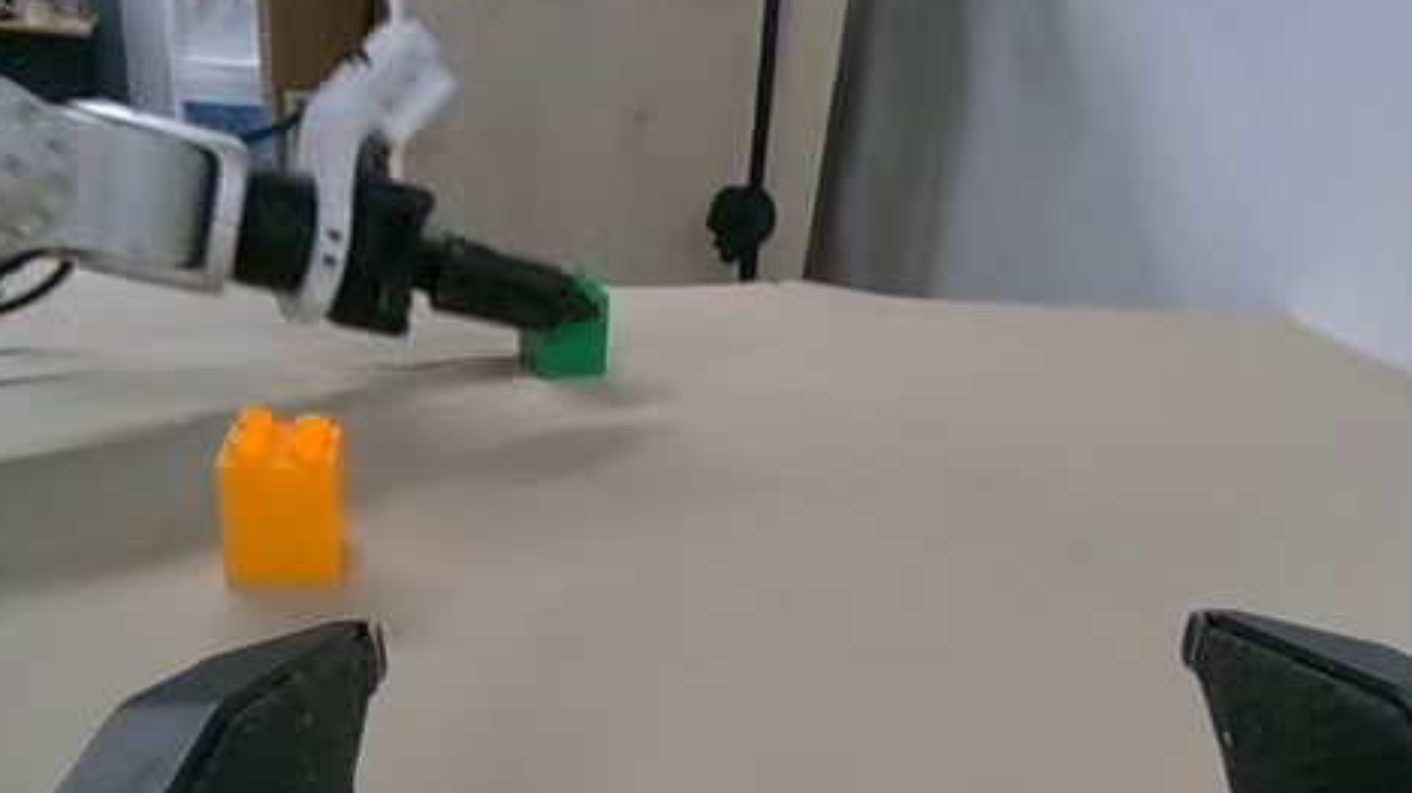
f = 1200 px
If a tool sweeps the green cube near column 568, row 351 rightward in the camera image, does the green cube near column 568, row 351 get closer to the orange cube near column 282, row 489? Answer: no
If the photo were rotated a quarter turn counterclockwise, would the orange cube near column 282, row 489 end up nearer the top or bottom? Answer: bottom
A horizontal line sweeps down the photo from the top edge. Which of the green cube near column 568, row 351 or the orange cube near column 282, row 489 does it touch first? Answer: the green cube
In a camera coordinate system whose z axis points into the scene, would the orange cube near column 282, row 489 sit at a lower z than the green cube near column 568, row 351? Answer: yes
Under the convention that brightness falls off with distance from the lens in a depth image, which object shows up more brightly, the orange cube near column 282, row 489 or the green cube near column 568, row 351? Answer: the orange cube
